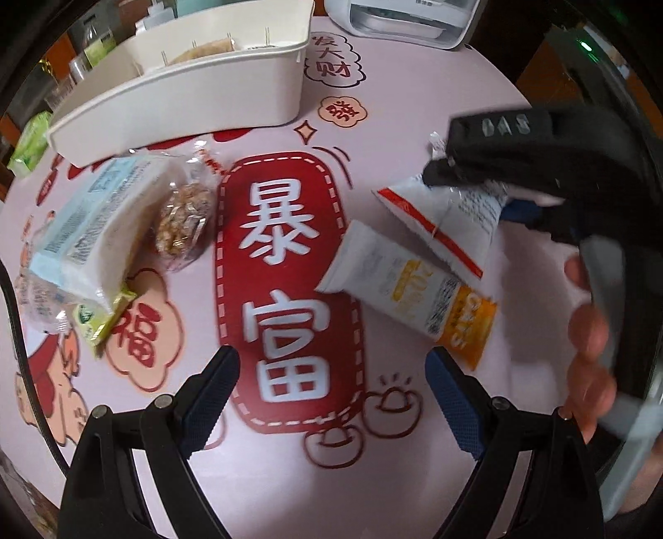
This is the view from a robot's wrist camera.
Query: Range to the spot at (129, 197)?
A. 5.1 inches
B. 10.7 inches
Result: A
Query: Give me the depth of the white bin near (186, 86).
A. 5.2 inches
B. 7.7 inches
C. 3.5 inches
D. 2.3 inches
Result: A
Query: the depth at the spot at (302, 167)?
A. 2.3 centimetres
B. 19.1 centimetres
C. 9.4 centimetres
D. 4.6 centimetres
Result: B
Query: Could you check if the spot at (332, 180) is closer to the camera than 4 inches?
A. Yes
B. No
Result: B
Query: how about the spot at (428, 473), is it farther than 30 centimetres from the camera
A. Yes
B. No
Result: B
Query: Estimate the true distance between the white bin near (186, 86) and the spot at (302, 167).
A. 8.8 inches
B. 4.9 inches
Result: B
